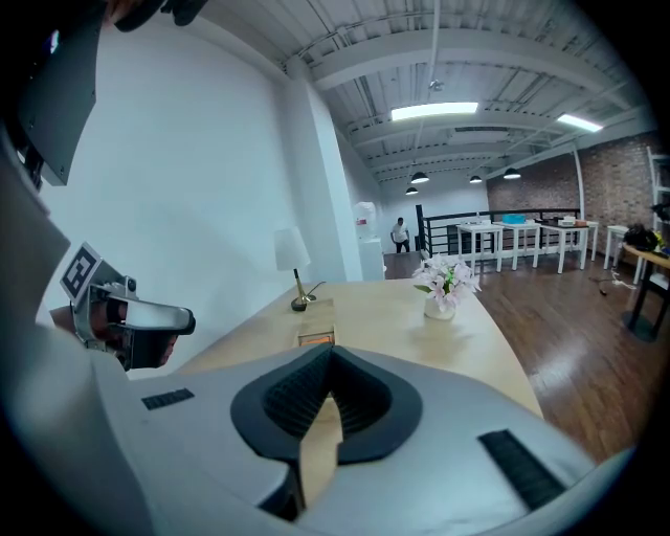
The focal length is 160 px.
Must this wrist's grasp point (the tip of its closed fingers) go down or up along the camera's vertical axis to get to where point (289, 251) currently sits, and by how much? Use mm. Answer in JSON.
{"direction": "up", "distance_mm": 118}

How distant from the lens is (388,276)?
296.4 cm

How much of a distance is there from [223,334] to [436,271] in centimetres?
87.6

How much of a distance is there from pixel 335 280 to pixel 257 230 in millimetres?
760

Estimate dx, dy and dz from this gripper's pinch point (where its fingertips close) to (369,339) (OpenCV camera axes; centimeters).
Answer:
(11.6, 17.2, 35.1)

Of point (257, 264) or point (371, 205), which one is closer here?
point (257, 264)

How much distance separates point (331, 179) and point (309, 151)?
0.29 metres

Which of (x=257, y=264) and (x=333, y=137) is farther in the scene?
(x=333, y=137)

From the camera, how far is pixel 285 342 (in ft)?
1.68

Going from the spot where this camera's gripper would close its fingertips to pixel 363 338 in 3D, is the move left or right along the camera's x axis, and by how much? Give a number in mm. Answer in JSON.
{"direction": "right", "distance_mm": 101}

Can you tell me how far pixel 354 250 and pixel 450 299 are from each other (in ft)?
4.00

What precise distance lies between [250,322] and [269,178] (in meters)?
0.88

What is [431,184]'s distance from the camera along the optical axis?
14.212 ft

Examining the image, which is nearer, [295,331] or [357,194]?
[295,331]

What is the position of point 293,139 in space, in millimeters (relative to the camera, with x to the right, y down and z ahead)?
(-337, -1067, 1092)

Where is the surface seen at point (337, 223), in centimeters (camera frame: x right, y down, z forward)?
(2.9, -34.8, 123.3)

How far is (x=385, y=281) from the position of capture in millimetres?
859

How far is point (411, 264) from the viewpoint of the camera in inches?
130.80

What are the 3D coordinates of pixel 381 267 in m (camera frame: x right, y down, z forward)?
(0.570, 0.005, 1.845)

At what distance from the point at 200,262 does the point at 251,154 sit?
71.0 centimetres

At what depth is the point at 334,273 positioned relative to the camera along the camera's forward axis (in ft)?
4.41

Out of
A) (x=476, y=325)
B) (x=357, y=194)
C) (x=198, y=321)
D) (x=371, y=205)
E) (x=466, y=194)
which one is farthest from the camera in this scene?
(x=466, y=194)

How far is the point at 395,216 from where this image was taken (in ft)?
16.46

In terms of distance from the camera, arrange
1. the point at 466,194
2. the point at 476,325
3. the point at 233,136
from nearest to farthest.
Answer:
the point at 476,325 → the point at 233,136 → the point at 466,194

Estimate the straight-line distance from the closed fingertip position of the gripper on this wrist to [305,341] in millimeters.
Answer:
351

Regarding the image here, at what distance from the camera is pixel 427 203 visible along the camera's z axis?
4.55 metres

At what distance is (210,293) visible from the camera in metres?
0.58
